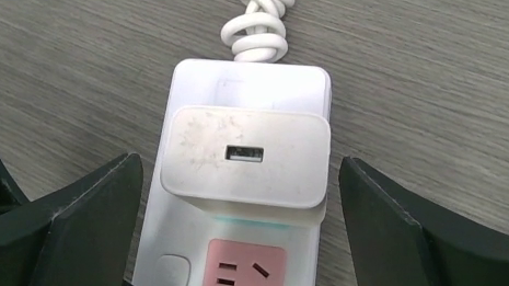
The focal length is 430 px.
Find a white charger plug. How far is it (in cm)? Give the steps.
Pixel: (253, 164)
Edges: (163, 155), (328, 171)
Size in the image = √((328 − 163)² + (171 − 155)²) = 166 px
Actual size ≈ 5.3 cm
Distance = focal length × actual size ÷ size in the image = 430 × 5.3 ÷ 166 = 13.7 cm
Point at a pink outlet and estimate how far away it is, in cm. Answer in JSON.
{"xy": [243, 278], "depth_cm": 17.7}
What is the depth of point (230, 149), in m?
0.139
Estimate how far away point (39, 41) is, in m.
0.271
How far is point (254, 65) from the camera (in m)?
0.207
